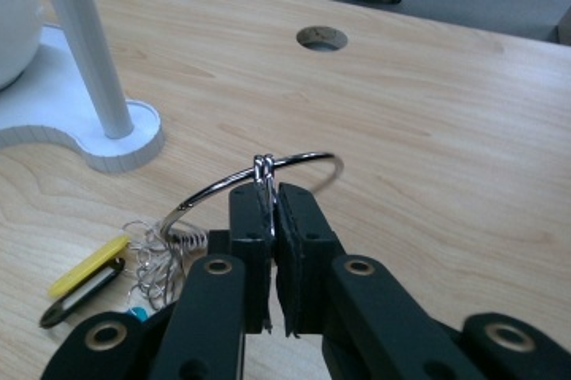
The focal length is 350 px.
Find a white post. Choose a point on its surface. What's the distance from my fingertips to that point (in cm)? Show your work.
Where the fingertips would meet: at (264, 209), depth ≈ 11.2 cm
White post: at (95, 81), depth ≈ 19.7 cm
Forward = object depth − fingertip depth = 19.7 − 11.2 = 8.5 cm
Right of the fingertips ≈ -9.0 cm
Down from the fingertips ≈ -6.9 cm
Straight-line distance = √(forward² + right² + down²) = √(8.5² + (-9.0)² + (-6.9)²) = 14.2 cm
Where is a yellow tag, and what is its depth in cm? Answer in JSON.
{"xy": [80, 273], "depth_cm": 18.0}
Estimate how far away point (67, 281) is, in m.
0.179
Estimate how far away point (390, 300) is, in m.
0.061
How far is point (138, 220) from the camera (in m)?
0.205
